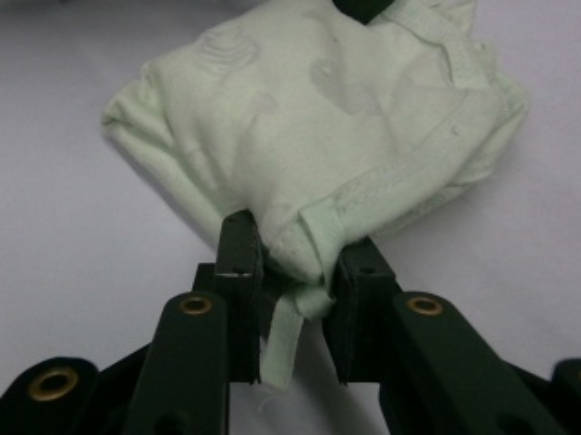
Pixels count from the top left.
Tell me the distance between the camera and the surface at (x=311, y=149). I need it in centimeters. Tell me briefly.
Close to 9.4 centimeters.
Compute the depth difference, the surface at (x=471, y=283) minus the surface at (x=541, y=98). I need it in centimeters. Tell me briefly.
I'd say -3.8 centimeters.
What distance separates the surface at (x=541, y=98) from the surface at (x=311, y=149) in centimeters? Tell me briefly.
Approximately 10.9 centimeters.
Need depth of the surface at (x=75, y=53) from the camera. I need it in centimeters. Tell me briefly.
Looks like 14.9 centimeters.
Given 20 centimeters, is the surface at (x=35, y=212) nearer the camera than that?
Yes
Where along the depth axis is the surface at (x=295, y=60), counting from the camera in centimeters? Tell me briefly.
Estimated at 10.5 centimeters.
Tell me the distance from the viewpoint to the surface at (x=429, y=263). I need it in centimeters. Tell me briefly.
Estimated at 11.5 centimeters.
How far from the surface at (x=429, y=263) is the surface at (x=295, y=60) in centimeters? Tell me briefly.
It comes to 6.7 centimeters.
